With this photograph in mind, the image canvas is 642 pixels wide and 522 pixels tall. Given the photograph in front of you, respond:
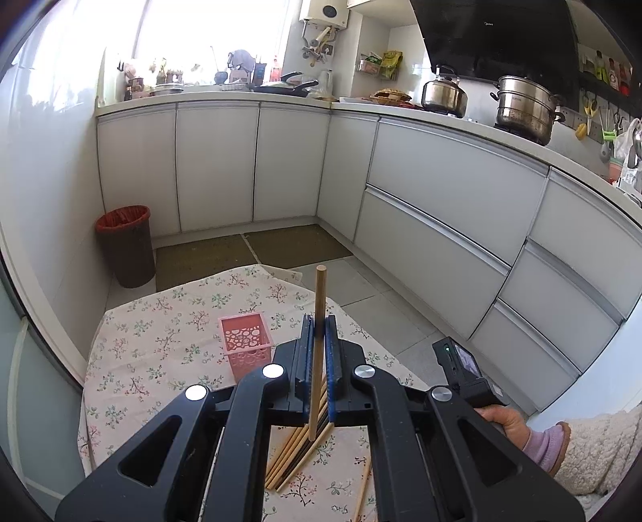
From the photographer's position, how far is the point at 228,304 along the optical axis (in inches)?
20.71

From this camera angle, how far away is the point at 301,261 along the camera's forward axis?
1.210 metres

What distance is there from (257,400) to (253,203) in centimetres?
129.9

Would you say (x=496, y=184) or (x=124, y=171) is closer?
(x=496, y=184)

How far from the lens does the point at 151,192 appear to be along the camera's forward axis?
928mm

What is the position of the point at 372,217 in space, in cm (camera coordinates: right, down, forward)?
(23.1, -20.4, 109.5)

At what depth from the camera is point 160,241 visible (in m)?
1.084

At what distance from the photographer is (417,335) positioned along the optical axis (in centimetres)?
88.3

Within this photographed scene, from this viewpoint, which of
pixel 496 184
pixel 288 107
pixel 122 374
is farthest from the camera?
pixel 288 107

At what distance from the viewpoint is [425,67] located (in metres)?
1.097

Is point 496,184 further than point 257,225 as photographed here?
No

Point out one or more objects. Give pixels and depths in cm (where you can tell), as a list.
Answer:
- pink perforated holder (244, 341)
- floral tablecloth (160, 341): 40.5 cm
- single wooden chopstick (319, 304)
- red-lined bin (126, 245): 74.2 cm
- steel pot (524, 108)

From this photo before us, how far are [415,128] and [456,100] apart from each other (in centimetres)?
34.4

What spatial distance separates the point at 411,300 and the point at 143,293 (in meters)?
1.152

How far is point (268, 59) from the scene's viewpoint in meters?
1.274

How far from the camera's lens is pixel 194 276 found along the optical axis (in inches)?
38.96

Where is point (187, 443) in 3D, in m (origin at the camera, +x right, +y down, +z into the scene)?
(-0.034, 0.046, 0.043)

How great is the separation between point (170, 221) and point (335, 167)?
35.32 inches
